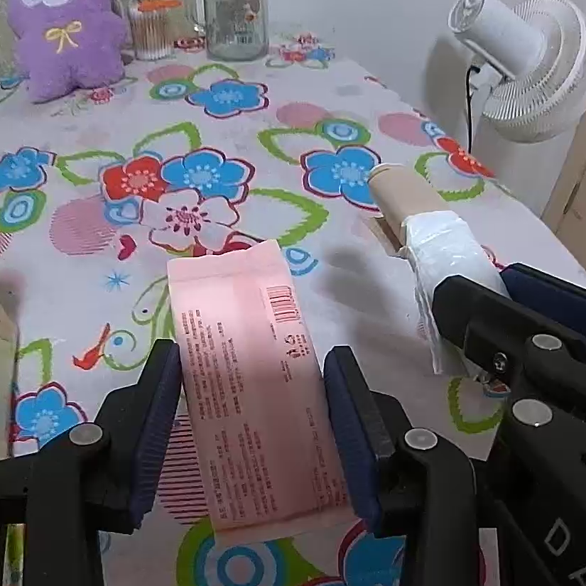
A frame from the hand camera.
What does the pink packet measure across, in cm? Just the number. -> 3.8
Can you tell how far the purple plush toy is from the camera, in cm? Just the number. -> 42.2
